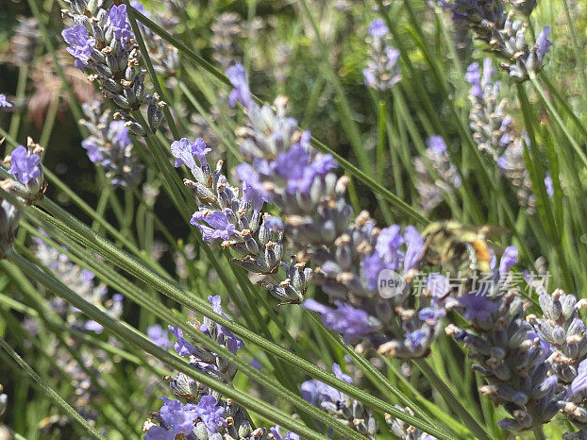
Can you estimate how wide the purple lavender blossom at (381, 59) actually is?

0.017 m.

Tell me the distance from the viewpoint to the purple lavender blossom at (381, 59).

0.549 m.

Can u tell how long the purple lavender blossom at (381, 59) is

0.037 m.

